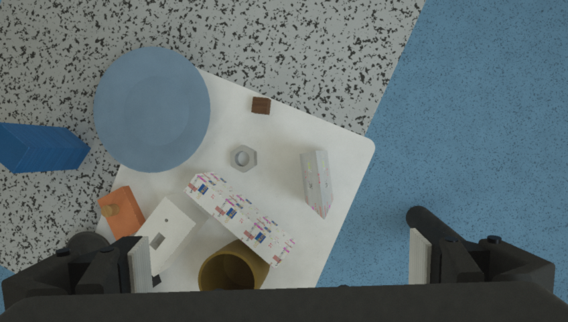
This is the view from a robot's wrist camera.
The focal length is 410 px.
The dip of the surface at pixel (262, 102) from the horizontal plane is 0°.
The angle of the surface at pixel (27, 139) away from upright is 0°.
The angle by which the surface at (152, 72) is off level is 21°.
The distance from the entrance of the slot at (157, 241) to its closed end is 2.1 centimeters.
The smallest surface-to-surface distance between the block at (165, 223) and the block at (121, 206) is 0.8 centimeters.
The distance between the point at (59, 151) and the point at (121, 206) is 12.9 centimeters.
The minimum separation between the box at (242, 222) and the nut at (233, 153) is 2.9 centimeters.
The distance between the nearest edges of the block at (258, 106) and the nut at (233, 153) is 5.3 centimeters.
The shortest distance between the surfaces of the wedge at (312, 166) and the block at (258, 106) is 7.9 centimeters.
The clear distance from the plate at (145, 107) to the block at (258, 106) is 6.6 centimeters.
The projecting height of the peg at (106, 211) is 2.2 centimeters.
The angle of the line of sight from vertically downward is 10°.
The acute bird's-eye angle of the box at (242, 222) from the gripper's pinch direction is 40°.
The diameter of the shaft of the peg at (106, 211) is 2.0 centimeters.
